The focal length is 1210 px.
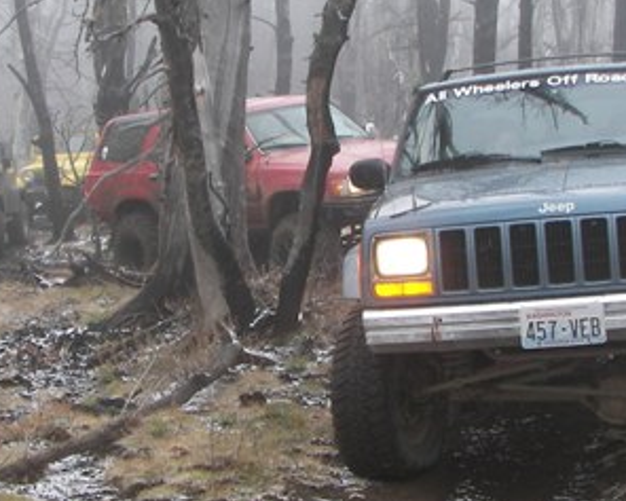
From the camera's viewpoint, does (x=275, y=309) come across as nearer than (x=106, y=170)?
Yes

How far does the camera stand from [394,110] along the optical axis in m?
36.7

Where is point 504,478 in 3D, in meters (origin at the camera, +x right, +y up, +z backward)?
(0.90, -1.08, -5.72)

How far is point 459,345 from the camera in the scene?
4949mm

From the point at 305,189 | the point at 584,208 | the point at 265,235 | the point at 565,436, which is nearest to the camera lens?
the point at 584,208

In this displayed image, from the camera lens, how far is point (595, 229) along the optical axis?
4.90 metres

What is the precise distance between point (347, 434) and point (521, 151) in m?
1.68

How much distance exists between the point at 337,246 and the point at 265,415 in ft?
14.6

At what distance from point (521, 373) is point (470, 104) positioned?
1.57 metres

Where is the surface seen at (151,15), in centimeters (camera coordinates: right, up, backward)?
(-109, 158, -808)

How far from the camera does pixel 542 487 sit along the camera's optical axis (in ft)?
18.1

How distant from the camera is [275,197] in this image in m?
11.7

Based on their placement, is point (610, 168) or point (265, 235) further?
point (265, 235)

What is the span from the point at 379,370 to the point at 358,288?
53cm

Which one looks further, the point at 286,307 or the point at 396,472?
the point at 286,307

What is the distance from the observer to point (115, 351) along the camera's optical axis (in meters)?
9.36

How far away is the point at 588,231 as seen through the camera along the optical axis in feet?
16.1

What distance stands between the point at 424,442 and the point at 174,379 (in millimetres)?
2706

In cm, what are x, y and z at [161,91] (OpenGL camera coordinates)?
(-157, 165, -1249)

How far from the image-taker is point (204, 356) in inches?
330

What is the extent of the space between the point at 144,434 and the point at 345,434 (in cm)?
167

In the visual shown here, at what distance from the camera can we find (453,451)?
6272 millimetres

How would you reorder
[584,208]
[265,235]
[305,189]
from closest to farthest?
1. [584,208]
2. [305,189]
3. [265,235]
